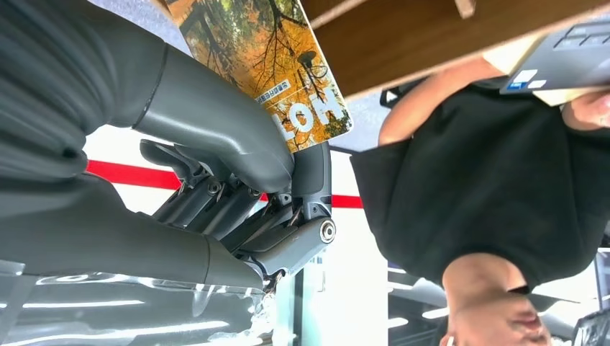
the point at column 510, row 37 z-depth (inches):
4
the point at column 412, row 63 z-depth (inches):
4
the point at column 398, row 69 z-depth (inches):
4
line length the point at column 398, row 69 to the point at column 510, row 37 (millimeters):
35
